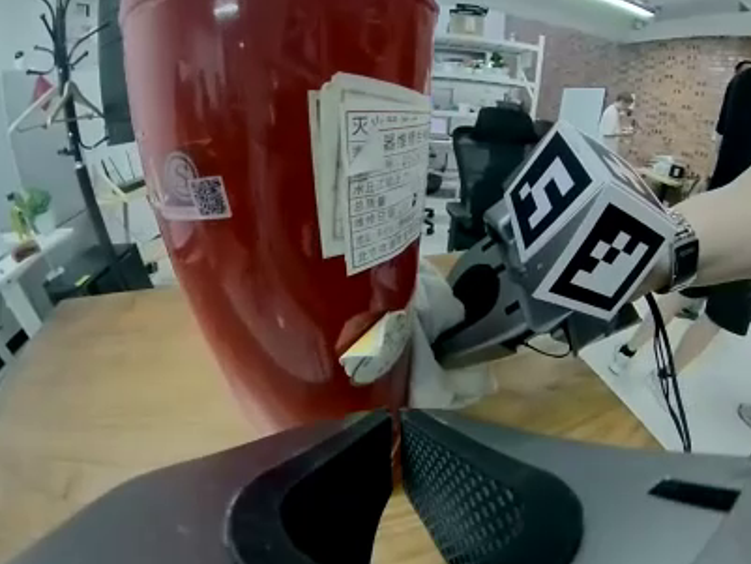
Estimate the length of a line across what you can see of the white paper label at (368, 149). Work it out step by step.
Physical span ≈ 6.3 cm
Edge pixels: (368, 77), (368, 268)
Apparent span = 268 - 77 = 191 px
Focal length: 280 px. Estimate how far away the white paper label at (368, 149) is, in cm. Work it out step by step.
Distance from the camera = focal length × physical span / apparent span = 280 × 6.3 / 191 = 9.2 cm
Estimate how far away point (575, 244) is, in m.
0.114
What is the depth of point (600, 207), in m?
0.104
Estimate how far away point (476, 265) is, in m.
0.226
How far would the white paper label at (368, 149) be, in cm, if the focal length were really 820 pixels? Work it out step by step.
Distance from the camera = focal length × physical span / apparent span = 820 × 6.3 / 191 = 27.0 cm
